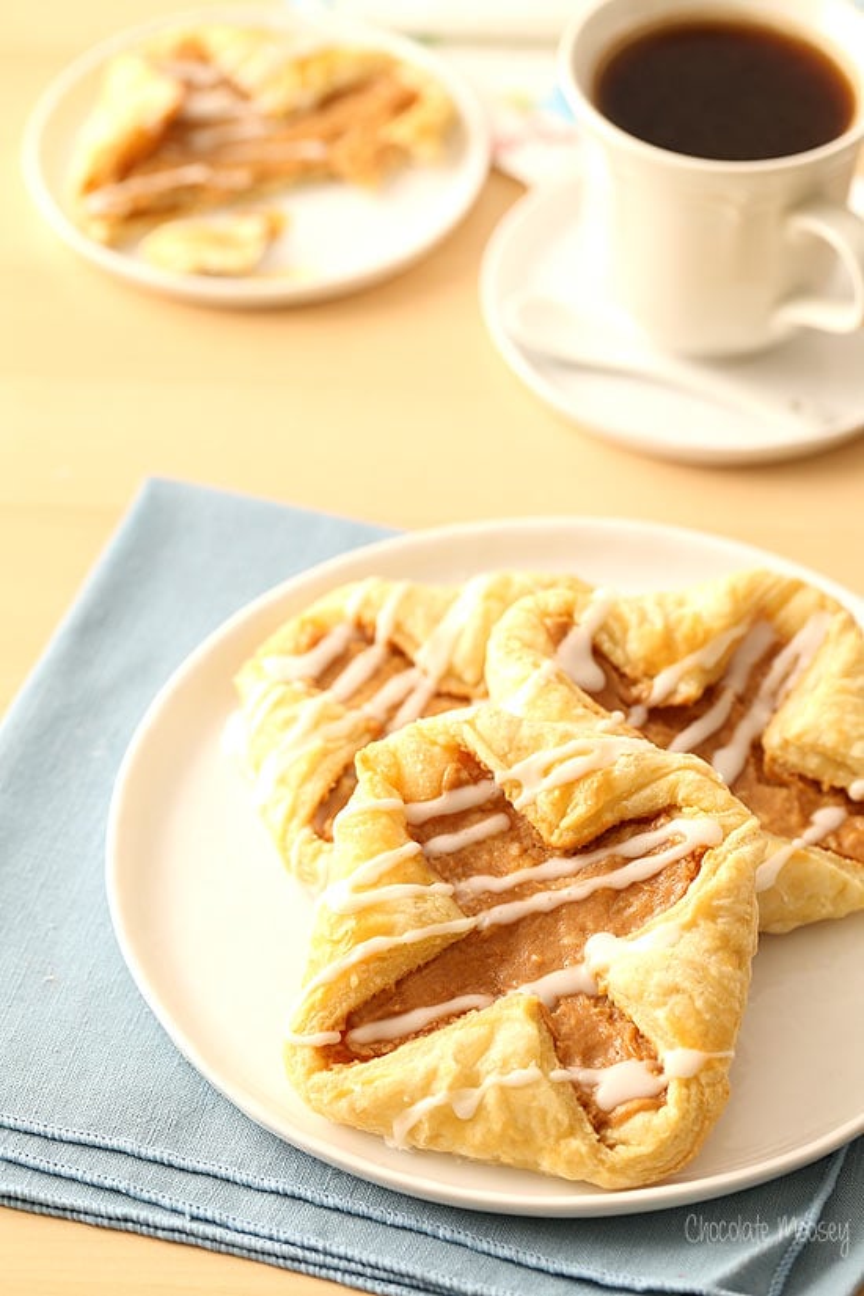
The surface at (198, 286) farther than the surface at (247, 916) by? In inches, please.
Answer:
6.9 inches.
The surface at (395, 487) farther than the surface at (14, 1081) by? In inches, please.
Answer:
6.0 inches.
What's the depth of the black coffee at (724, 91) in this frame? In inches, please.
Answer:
27.8 inches.
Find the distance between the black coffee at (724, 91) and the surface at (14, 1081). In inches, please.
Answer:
13.7 inches.
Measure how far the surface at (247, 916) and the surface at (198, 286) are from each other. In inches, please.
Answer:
9.7 inches.
